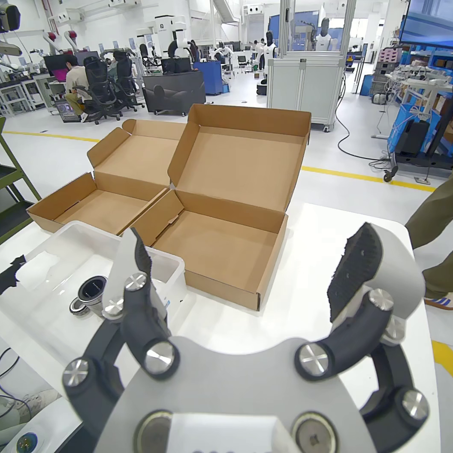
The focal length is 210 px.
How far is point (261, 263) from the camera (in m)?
0.446
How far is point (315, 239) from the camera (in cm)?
48.8
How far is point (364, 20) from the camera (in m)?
3.699
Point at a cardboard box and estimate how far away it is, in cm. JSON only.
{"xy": [234, 165], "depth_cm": 52.7}
